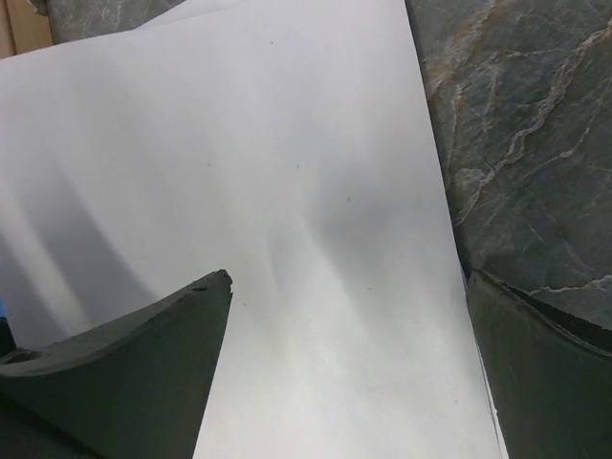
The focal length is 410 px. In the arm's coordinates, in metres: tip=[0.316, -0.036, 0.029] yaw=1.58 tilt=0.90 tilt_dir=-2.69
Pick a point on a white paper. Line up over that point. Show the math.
White paper: at (183, 148)
Spot straight below the gripper: (376, 267)
Error right in the image ≈ -0.105 m
Error up in the image ≈ 0.053 m
Image right, in the arm's axes = (cos(yaw), sin(yaw)) = (cos(1.58), sin(1.58)) = (-0.009, 1.000)
Image up, in the arm's axes = (-sin(yaw), cos(yaw)) = (-1.000, -0.009)
Move = error right · image right + error up · image up = -0.105 · (-0.009, 1.000) + 0.053 · (-1.000, -0.009) = (-0.052, -0.105) m
Goal = tip + move = (0.316, -0.036) + (-0.052, -0.105) = (0.264, -0.141) m
Distance to move = √((-0.052)² + (-0.105)²) = 0.117 m
Lined up before the move (within 0.02 m)? 0.117 ≥ 0.02, so no
